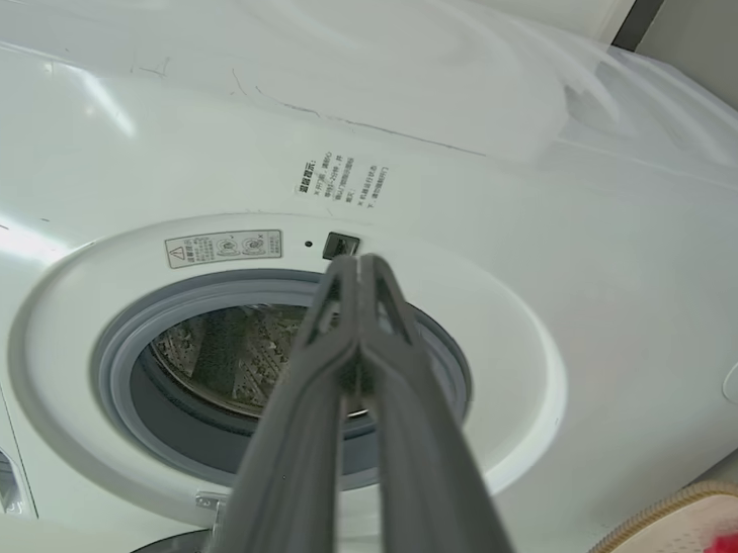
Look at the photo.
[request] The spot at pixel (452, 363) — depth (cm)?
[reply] 42.4 centimetres
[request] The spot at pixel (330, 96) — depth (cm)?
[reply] 28.3 centimetres
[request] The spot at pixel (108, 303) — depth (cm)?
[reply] 37.5 centimetres
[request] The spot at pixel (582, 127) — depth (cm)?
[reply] 37.7 centimetres
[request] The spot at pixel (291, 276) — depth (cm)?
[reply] 36.6 centimetres
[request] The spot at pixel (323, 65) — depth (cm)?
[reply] 31.9 centimetres
